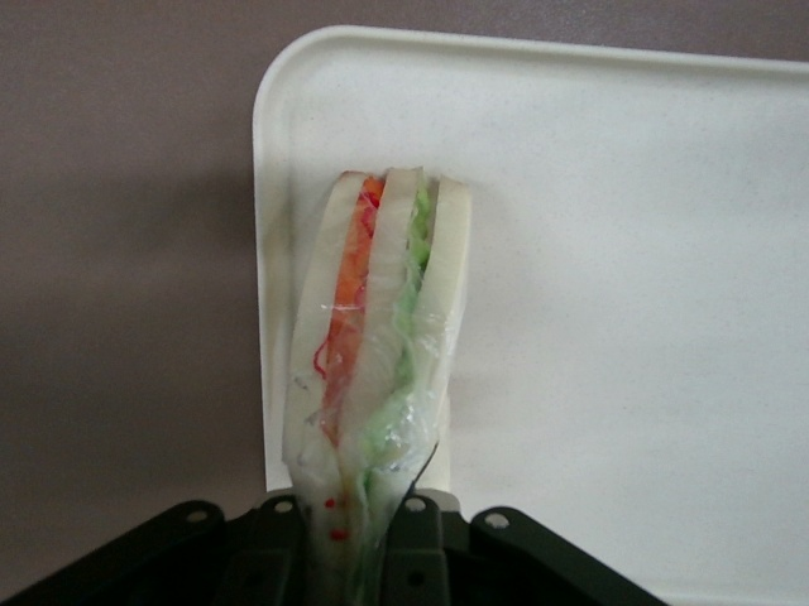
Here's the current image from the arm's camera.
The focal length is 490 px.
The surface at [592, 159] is 0 inches above the table.
